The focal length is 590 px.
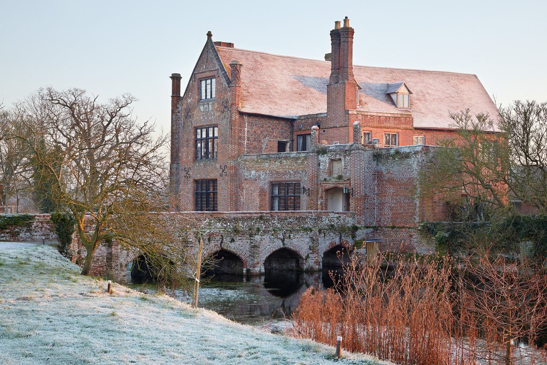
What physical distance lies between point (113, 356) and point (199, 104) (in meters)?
25.8

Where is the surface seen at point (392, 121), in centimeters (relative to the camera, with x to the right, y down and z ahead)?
(653, -334, 3250)

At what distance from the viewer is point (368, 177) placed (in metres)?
28.5

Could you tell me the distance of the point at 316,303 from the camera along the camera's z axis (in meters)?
13.1

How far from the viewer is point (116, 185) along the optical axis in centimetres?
1484

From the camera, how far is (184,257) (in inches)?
598

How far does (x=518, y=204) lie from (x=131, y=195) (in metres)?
17.2

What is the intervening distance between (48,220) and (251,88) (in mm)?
15643

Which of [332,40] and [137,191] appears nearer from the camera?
[137,191]

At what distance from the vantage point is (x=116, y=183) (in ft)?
48.9

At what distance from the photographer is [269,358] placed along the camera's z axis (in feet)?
29.4

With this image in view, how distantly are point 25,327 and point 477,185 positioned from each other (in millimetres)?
19152

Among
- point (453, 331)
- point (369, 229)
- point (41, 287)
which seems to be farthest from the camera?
point (369, 229)

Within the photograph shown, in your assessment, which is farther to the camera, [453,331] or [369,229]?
[369,229]

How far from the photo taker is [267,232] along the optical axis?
2567 cm

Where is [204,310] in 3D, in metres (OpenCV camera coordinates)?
(-1.57, 2.87, 13.33)

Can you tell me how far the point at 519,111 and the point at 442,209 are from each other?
7776mm

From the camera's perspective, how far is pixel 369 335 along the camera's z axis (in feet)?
36.7

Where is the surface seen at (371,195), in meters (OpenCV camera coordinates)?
(4.77, 0.64, 28.70)

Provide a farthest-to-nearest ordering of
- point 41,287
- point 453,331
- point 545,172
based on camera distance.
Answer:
point 545,172 → point 453,331 → point 41,287

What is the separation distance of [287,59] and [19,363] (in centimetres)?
3063

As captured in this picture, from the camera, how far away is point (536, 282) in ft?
37.8

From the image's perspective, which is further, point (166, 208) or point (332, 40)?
point (332, 40)
